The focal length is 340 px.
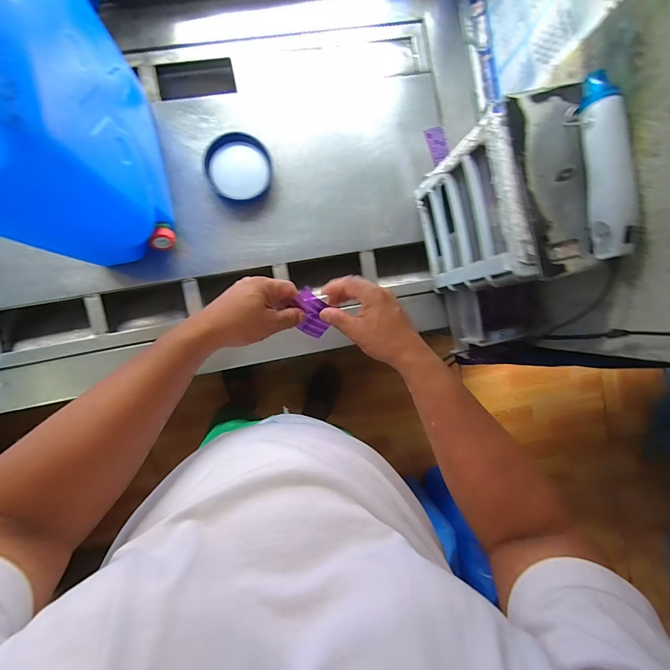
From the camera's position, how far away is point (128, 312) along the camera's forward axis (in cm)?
66.2

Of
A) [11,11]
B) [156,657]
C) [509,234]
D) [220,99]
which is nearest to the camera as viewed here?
[156,657]

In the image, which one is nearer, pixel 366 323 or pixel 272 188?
pixel 366 323

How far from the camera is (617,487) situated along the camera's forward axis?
1.255m

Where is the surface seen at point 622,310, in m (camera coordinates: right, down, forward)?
(0.395, -0.034, 0.466)

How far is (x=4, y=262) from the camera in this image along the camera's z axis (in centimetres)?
58.8

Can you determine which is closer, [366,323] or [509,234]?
[366,323]

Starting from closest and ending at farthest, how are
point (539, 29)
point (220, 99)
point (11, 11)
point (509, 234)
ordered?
1. point (11, 11)
2. point (509, 234)
3. point (539, 29)
4. point (220, 99)

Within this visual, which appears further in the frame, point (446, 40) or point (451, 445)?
point (446, 40)

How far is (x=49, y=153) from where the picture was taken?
0.303 m

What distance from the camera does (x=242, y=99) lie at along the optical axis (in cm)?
62.8

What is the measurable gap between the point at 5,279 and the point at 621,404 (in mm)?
1825

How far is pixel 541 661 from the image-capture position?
0.179 m

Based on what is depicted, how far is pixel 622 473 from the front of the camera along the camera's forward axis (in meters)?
1.264

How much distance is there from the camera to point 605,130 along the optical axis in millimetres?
404

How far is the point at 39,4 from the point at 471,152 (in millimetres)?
497

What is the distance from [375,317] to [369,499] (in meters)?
0.182

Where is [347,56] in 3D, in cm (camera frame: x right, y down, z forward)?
(2.4, -52.9, 64.3)

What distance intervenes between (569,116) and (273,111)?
1.580ft

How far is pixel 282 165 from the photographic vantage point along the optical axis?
635 mm

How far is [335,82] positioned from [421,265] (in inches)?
15.17

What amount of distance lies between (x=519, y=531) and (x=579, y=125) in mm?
475

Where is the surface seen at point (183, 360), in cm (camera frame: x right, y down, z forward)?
(-14.5, 2.5, 32.5)
